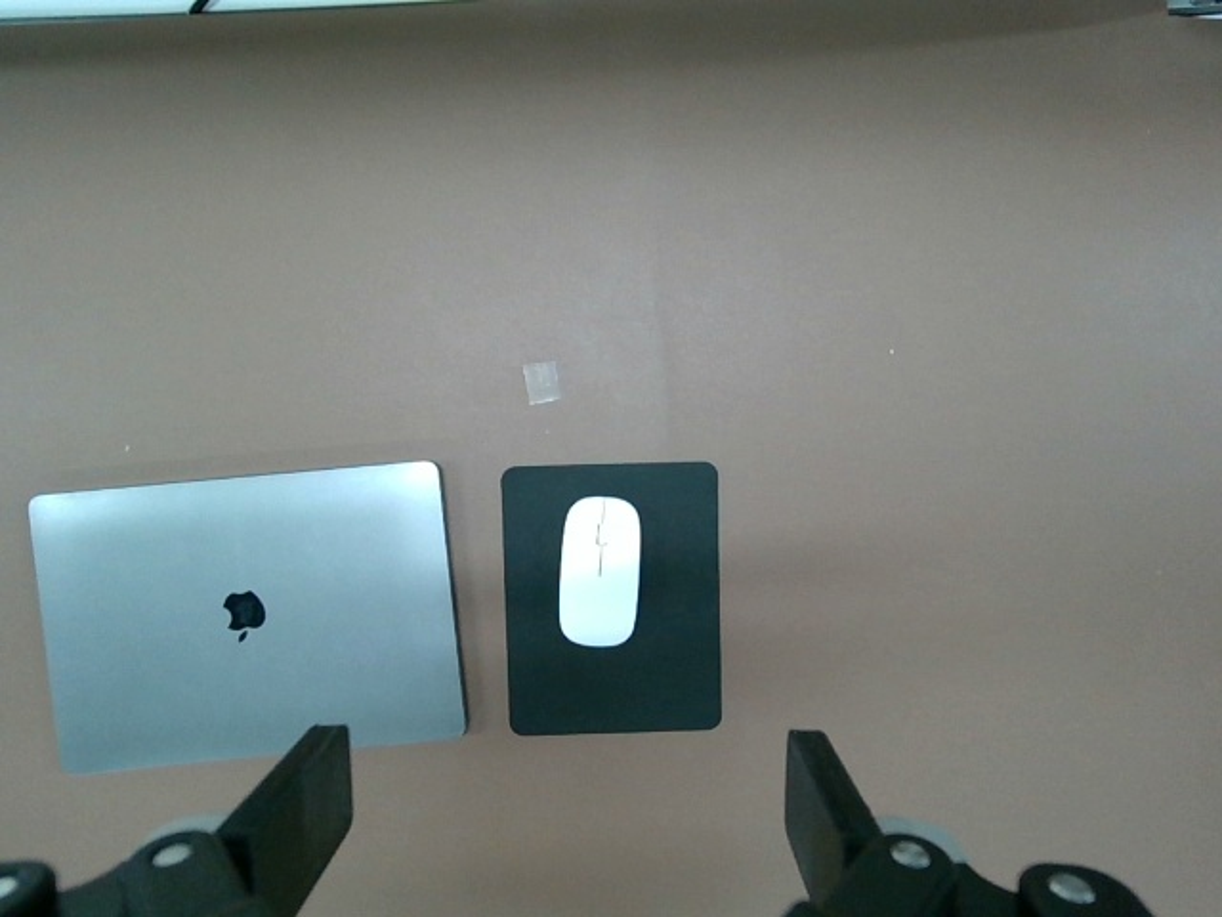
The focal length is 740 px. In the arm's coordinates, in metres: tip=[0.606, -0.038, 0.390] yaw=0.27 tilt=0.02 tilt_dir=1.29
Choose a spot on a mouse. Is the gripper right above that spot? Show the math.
Mouse: pixel (600, 549)
Where the gripper would land: (599, 513)
Error right in the image: about 0.000 m
Error up in the image: about -0.025 m
Image right, in the arm's axes = (cos(yaw), sin(yaw)) = (cos(0.27), sin(0.27)) = (0.964, 0.267)
Image up, in the arm's axes = (-sin(yaw), cos(yaw)) = (-0.267, 0.964)
Move = error right * image right + error up * image up = 0.000 * (0.964, 0.267) + (-0.025) * (-0.267, 0.964) = (0.007, -0.024) m
Target = tip + move = (0.606, -0.038) + (0.007, -0.024) = (0.613, -0.062) m
Length of the move = sqrt(0.007^2 + (-0.024)^2) = 0.025 m
Lined up (within 0.02 m)? 0.025 >= 0.02, so no
